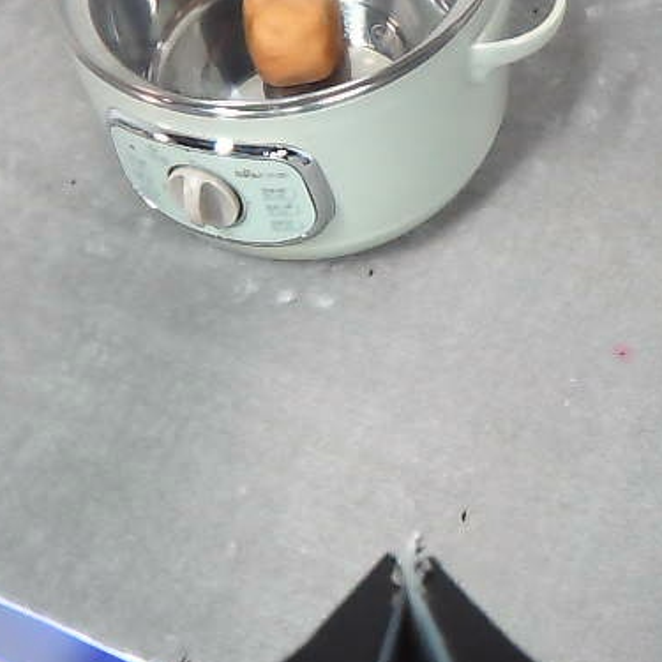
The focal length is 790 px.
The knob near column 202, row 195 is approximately 3.9 cm in width.
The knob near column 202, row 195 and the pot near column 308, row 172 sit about 5.7 cm from each other.
